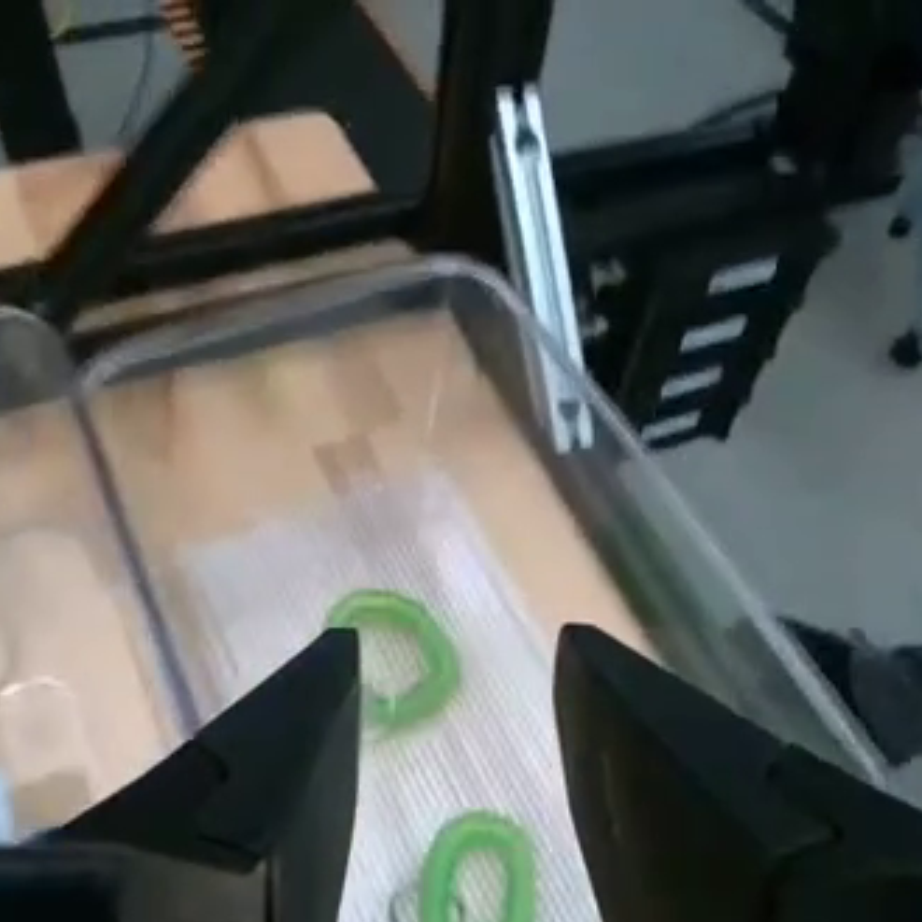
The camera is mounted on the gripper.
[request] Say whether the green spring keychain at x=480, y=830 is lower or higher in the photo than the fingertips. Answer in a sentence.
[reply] In the photo, the green spring keychain at x=480, y=830 appears lower than the fingertips.
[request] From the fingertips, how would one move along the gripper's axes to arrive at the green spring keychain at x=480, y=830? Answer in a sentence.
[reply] It's 0.02 meters right, 0.15 meters down and 0.16 meters forward.
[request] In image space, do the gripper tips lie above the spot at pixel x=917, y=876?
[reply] Yes.
